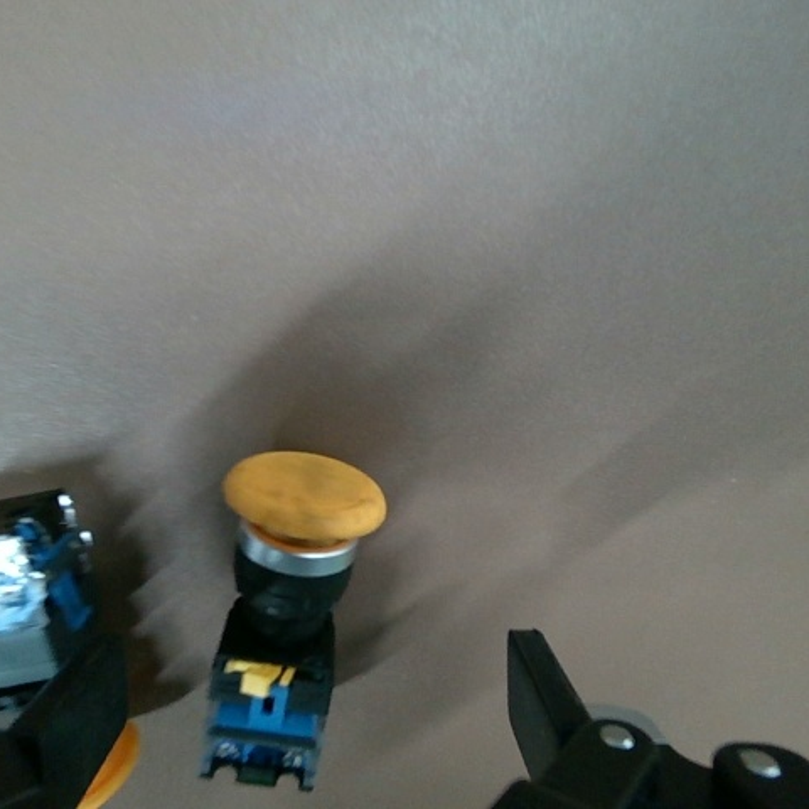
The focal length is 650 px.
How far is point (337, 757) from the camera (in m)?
0.21
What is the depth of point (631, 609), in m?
0.19
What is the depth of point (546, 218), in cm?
16.0
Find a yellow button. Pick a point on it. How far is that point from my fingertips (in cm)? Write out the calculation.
Where the fingertips would meet: pixel (316, 644), depth ≈ 16.4 cm
Yellow button: pixel (312, 498), depth ≈ 14.9 cm
Forward = object depth − fingertip depth = 14.9 − 16.4 = -1.5 cm
Right of the fingertips ≈ 0.0 cm
Down from the fingertips ≈ -3.9 cm
Total distance = √(forward² + right² + down²) = √((-1.5)² + 0.0² + (-3.9)²) = 4.2 cm
